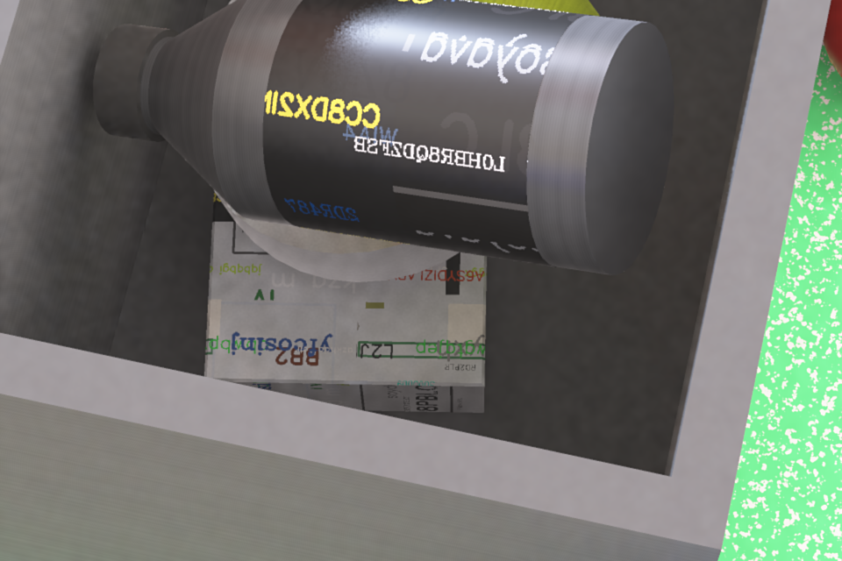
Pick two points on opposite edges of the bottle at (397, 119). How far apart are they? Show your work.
Actual size ≈ 15.1 cm
Endpoints: (93, 81), (669, 153)
Size in the image = √((669 - 93)² + (153 - 81)²) = 580 px
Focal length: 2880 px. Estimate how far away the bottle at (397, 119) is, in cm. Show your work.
Distance from the camera = focal length × actual size / size in the image = 2880 × 15.1 / 580 = 75.0 cm
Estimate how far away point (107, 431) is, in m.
0.66
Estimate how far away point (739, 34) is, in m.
0.91
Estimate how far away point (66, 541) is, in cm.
77.2
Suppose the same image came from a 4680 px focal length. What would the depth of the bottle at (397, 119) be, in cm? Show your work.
Distance from the camera = focal length × actual size / size in the image = 4680 × 15.1 / 580 = 121.8 cm
